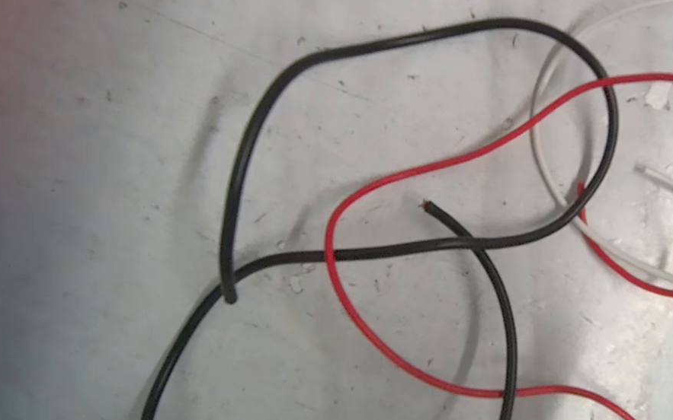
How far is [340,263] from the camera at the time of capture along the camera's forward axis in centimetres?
13.1

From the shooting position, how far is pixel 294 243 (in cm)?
13.2

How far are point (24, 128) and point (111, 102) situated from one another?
20 mm

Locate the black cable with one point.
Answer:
(255, 129)

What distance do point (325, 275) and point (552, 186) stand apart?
0.200 ft

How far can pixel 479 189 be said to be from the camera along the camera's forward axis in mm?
126

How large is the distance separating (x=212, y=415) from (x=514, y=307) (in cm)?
7.8

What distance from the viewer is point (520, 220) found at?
0.12 m

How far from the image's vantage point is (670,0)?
0.12 meters

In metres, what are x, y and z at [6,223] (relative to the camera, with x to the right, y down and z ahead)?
(-0.072, 0.003, 0.140)

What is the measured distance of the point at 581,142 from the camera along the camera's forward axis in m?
0.12

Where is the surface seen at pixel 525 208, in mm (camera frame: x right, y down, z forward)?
(49, 0, 125)

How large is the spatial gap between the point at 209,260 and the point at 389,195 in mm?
45

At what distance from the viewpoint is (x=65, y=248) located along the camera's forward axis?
13.9 centimetres

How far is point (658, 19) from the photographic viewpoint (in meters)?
0.12
